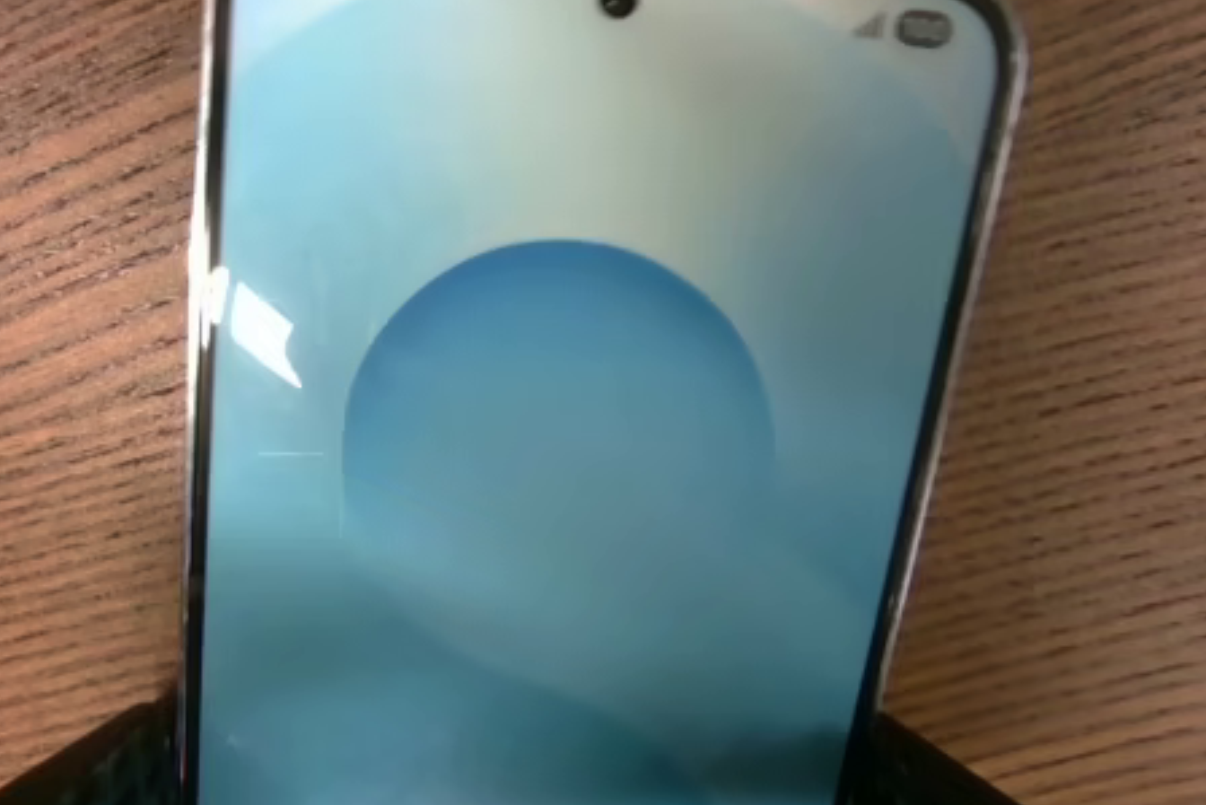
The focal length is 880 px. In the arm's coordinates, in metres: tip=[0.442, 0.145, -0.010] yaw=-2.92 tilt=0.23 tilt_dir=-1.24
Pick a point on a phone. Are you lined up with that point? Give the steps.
Phone: at (598, 181)
Going straight down, the gripper lands at: (510, 753)
Offset right in the image ≈ 0.007 m
Offset up in the image ≈ 0.060 m
Image right, in the arm's axes = (cos(yaw), sin(yaw)) = (cos(-2.92), sin(-2.92)) = (-0.976, -0.220)
Image up, in the arm's axes = (-sin(yaw), cos(yaw)) = (0.220, -0.976)
Move = offset right × image right + offset up × image up = 0.007 × (-0.976, -0.220) + 0.060 × (0.220, -0.976) = (0.006, -0.060) m
Goal = tip + move = (0.442, 0.145) + (0.006, -0.060) = (0.448, 0.085) m
Distance to move = √(0.006² + (-0.060)²) = 0.060 m
Lined up (within 0.02 m)? 0.060 ≥ 0.02, so no
